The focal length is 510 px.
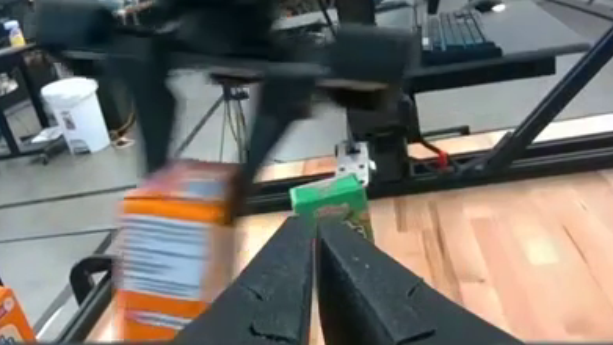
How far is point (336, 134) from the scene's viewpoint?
325.8 cm

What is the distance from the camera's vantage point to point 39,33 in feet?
0.77

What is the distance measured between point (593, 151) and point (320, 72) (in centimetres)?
60.5

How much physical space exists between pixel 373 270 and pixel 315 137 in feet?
10.49

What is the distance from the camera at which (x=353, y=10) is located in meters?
0.57

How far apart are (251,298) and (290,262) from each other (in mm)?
14

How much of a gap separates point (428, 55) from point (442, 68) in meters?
0.05

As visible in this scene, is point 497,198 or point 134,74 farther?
point 497,198

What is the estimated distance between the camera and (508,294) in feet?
1.69

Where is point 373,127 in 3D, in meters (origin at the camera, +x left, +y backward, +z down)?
(-0.090, -0.703, -0.062)

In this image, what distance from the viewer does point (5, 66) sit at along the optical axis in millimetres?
3914

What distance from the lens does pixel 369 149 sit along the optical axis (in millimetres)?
740

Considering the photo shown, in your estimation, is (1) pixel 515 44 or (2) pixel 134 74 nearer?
(2) pixel 134 74

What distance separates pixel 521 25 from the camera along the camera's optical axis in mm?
1213

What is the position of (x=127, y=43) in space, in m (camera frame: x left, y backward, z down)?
(0.088, -0.241, -0.064)

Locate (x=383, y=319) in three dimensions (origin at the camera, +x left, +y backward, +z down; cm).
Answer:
(-0.9, -6.5, 1.8)

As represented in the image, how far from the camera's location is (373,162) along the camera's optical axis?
2.421ft

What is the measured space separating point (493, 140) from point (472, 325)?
79.6 centimetres

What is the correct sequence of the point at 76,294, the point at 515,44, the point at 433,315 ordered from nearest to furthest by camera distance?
the point at 433,315
the point at 76,294
the point at 515,44

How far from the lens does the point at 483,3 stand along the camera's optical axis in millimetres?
1495

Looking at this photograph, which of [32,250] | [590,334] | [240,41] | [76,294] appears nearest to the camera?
[240,41]

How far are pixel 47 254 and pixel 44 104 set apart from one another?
203.9cm

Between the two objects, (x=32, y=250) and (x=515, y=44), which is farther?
(x=32, y=250)
